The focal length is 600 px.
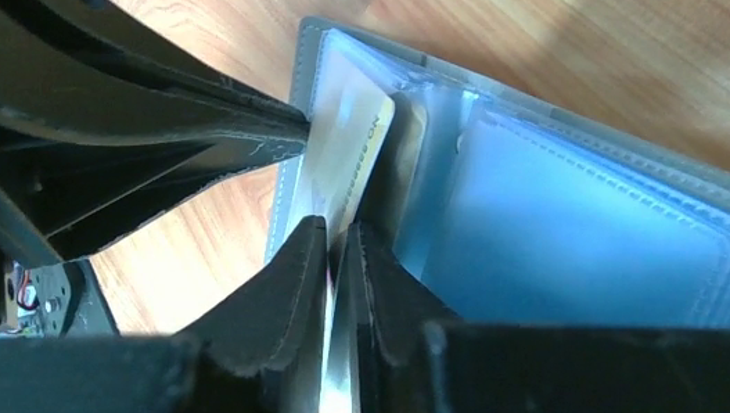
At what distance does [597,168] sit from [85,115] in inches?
3.86

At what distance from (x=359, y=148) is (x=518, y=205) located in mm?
40

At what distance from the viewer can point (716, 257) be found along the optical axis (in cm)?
10.0

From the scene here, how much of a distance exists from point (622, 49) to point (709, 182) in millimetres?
30

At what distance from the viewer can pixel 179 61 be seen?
0.467 feet

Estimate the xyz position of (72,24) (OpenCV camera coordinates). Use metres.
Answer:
(-0.060, -0.037, 0.115)

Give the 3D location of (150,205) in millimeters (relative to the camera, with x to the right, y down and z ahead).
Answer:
(-63, 0, 172)

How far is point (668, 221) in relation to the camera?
103mm

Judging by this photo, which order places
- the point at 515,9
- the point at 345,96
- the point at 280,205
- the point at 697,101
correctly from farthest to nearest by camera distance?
the point at 280,205 → the point at 345,96 → the point at 515,9 → the point at 697,101

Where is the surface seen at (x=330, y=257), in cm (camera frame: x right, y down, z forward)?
(-0.8, 1.2, 14.1)

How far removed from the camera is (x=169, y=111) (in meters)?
0.14

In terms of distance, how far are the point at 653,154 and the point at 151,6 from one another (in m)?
0.23

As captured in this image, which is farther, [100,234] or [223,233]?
[223,233]

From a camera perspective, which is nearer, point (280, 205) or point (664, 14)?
point (664, 14)

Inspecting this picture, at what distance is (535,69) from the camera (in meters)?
0.13

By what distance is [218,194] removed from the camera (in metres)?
0.24

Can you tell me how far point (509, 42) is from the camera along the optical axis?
5.39 inches

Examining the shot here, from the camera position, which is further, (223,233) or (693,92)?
(223,233)

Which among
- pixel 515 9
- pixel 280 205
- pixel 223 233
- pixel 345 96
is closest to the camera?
pixel 515 9

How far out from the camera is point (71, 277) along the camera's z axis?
366mm

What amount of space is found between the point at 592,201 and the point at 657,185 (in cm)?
1.1

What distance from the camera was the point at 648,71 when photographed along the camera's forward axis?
0.383ft

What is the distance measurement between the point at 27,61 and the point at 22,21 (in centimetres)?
1.6
